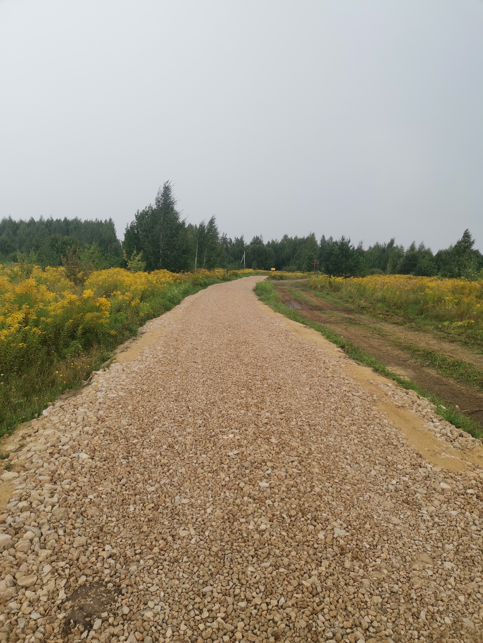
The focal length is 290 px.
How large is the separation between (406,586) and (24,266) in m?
14.6

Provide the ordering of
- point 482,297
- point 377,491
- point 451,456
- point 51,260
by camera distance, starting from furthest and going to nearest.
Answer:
1. point 51,260
2. point 482,297
3. point 451,456
4. point 377,491

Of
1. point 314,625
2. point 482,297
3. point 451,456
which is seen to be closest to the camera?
point 314,625

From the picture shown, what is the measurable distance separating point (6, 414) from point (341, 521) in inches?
200

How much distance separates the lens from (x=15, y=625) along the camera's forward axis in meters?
2.13

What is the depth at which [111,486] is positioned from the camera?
11.4 ft

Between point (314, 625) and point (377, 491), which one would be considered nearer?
point (314, 625)

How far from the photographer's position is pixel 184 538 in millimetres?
2932

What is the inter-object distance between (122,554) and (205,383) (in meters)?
3.76

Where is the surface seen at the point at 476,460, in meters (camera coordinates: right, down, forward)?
(3.40, 2.02, 4.26)

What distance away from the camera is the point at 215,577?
2.60 meters

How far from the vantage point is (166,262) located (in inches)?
1167

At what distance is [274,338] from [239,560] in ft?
25.4

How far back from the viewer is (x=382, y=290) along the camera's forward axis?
18375 millimetres

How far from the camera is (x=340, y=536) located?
9.91 feet

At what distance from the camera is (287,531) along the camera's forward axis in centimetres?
306

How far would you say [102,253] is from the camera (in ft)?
113

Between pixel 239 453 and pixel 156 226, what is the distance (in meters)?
28.6

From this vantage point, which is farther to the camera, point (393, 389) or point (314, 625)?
point (393, 389)

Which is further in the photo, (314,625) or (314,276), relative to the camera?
(314,276)

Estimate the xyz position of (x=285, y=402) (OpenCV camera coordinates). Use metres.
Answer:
(0.86, 1.58, 5.72)

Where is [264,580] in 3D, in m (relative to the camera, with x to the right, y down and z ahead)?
(0.20, 2.28, 2.60)

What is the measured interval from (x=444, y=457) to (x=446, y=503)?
3.24 feet
